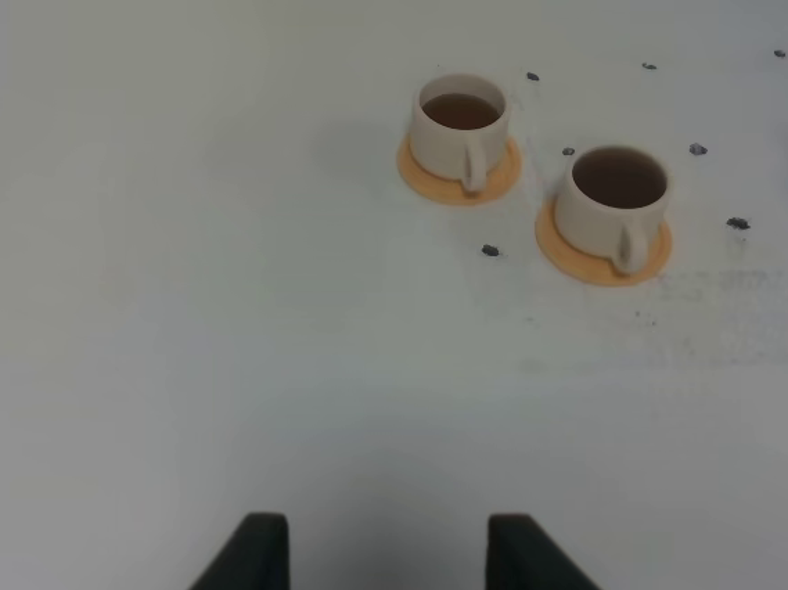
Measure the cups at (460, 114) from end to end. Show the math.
Real size ≈ 6.4 cm
Edges: (452, 179), (466, 75)
Size in pixels = √((466 - 452)² + (179 - 75)²) = 105 px
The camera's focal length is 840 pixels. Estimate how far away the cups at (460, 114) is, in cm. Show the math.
Depth = focal length × real size / size in pixels = 840 × 6.4 / 105 = 51.2 cm
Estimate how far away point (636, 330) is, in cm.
45.7
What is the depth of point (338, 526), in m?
0.39
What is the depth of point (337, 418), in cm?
42.4
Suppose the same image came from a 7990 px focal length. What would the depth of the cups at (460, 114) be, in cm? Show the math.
Depth = focal length × real size / size in pixels = 7990 × 6.4 / 105 = 487.0 cm
